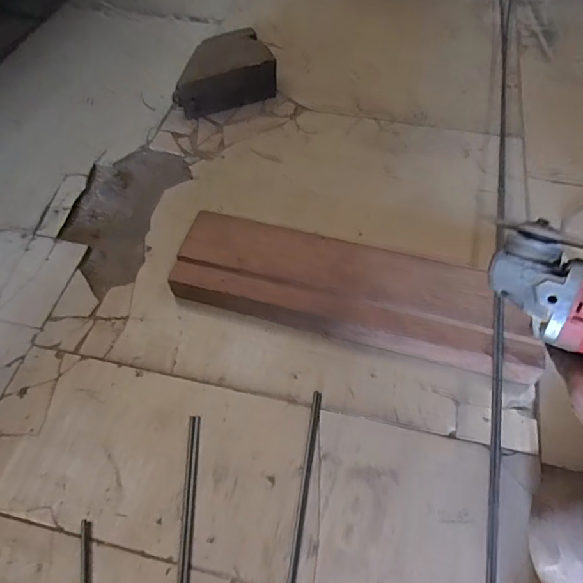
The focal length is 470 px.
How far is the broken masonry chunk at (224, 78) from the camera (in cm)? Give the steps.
Opposite edges: (173, 92), (276, 64)
Physical size ≈ 18.4 cm
Apparent size = √((276 − 173)² + (92 − 64)²) = 107 px
Depth = focal length × physical size ÷ apparent size = 470 × 18.4 ÷ 107 = 80.8 cm
